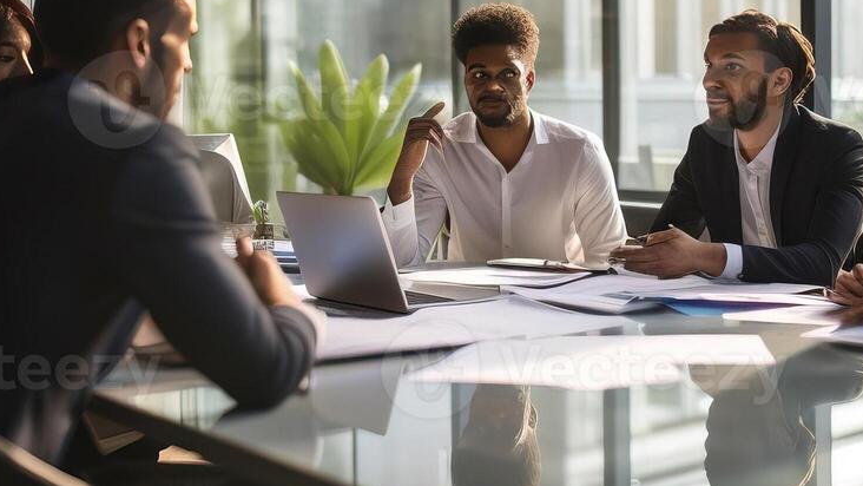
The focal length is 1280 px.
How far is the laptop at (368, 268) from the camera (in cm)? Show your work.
Edges: (300, 276), (496, 289)
Real size ≈ 33.9 cm
Size in pixels = √((496 - 300)² + (289 - 276)²) = 196 px
Depth = focal length × real size / size in pixels = 1280 × 33.9 / 196 = 221.4 cm
